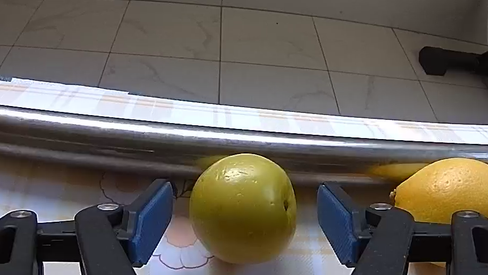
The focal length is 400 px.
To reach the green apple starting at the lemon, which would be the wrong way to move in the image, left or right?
Right

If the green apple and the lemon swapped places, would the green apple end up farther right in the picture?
Yes

